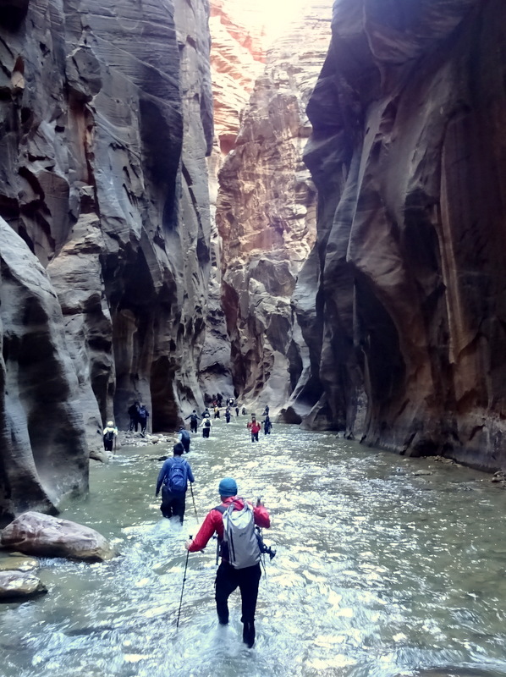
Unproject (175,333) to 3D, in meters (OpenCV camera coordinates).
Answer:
(-3.94, -0.24, 31.47)

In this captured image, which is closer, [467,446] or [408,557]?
[408,557]

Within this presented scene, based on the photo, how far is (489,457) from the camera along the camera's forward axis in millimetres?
14742

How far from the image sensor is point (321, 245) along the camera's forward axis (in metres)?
30.8

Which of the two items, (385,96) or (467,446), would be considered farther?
(385,96)

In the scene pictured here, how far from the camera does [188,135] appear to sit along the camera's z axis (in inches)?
1554

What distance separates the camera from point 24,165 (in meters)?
19.2

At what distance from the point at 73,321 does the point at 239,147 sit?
50.6 m

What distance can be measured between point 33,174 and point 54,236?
218 centimetres

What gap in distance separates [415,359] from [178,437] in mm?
11540

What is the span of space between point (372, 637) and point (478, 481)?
28.6 feet

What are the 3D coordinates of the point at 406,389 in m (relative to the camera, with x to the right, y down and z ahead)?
(5.00, 1.67, 20.12)

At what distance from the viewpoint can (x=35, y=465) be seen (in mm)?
10352

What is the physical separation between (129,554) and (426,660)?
4.31 metres

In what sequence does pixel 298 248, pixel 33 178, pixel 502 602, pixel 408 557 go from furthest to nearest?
pixel 298 248 > pixel 33 178 > pixel 408 557 > pixel 502 602

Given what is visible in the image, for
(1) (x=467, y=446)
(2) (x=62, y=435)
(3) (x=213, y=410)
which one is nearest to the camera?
(2) (x=62, y=435)

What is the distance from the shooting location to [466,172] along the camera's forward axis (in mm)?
15617

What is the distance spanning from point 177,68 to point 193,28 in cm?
1823

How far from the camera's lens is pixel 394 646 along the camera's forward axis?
5.27m

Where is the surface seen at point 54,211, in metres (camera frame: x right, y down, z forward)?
(-6.65, -4.24, 20.72)

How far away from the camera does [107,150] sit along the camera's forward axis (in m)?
23.8

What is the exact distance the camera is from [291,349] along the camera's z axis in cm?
4356

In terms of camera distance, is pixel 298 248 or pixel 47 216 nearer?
pixel 47 216
